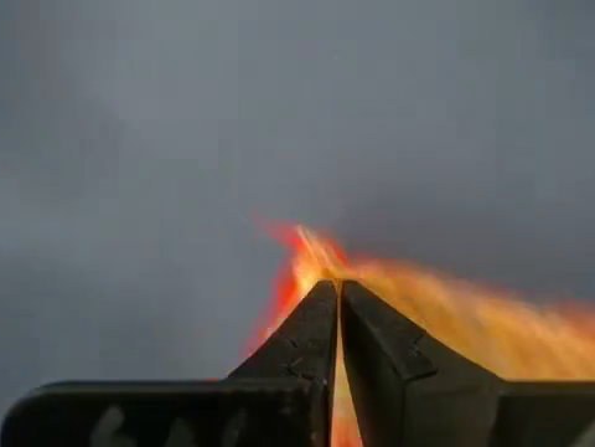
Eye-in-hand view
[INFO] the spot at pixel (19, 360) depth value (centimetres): 17.6
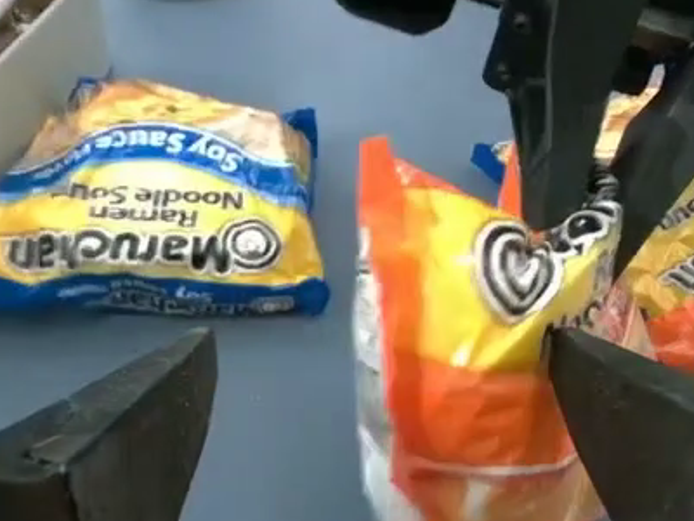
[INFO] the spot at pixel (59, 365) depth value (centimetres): 19.5
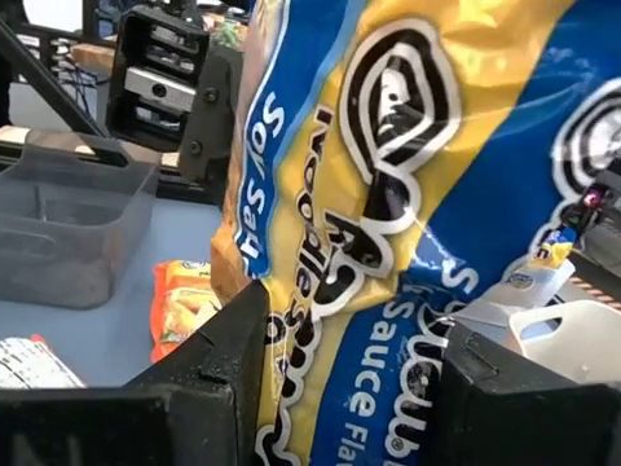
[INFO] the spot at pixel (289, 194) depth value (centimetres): 8.9
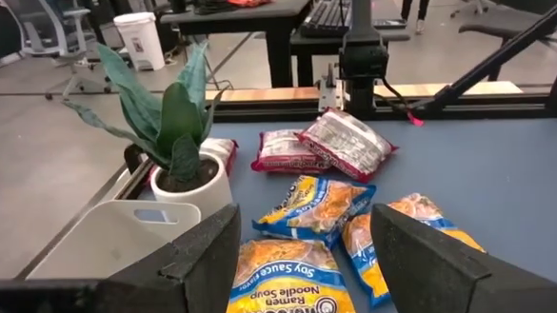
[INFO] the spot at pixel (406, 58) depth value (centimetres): 310.1
